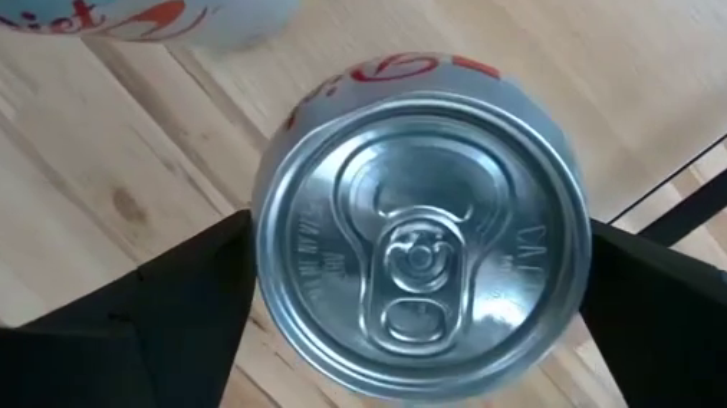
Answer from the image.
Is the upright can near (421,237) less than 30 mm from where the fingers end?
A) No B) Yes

B) Yes

